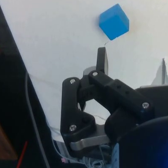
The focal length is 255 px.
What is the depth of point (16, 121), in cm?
124.4
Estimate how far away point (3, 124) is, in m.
1.241
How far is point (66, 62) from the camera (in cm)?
69.9
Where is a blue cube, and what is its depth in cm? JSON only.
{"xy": [114, 21], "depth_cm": 55.0}
